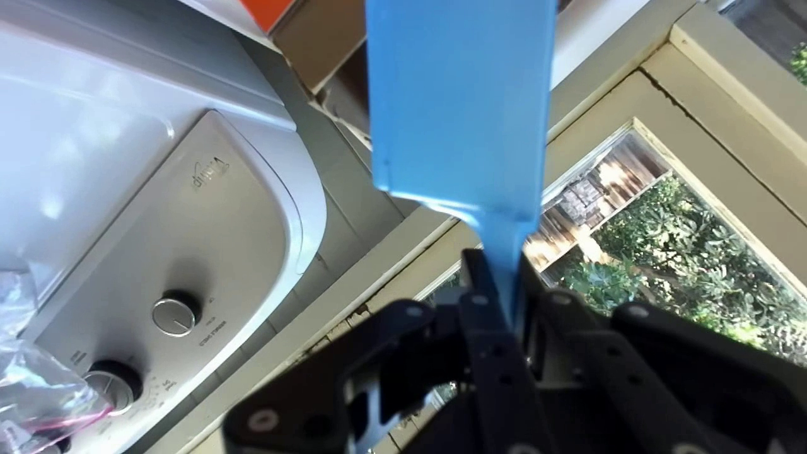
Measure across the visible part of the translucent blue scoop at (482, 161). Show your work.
Real span ≈ 5.4 cm
Endpoints: (372, 161), (543, 161)
Span in pixels = 543 − 372 = 171 px
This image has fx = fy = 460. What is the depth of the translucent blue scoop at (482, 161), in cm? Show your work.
Distance = focal length × real span ÷ span in pixels = 460 × 5.4 ÷ 171 = 14.5 cm
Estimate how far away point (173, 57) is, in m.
0.428
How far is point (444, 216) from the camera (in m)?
0.696
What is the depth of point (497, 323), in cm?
11.4
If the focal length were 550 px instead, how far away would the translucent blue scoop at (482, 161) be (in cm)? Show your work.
Distance = focal length × real span ÷ span in pixels = 550 × 5.4 ÷ 171 = 17.4 cm
